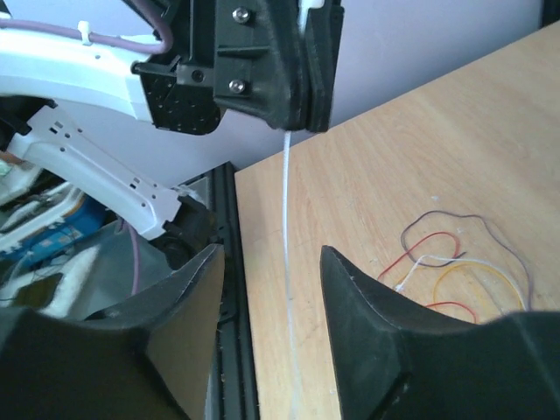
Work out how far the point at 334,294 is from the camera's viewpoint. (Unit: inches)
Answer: 4.5in
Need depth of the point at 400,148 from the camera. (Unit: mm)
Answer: 601mm
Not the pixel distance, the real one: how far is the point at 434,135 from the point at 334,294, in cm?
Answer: 55.5cm
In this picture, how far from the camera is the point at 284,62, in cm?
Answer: 10.1cm
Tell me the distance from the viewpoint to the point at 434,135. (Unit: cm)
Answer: 58.7cm
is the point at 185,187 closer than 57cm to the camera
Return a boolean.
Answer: false
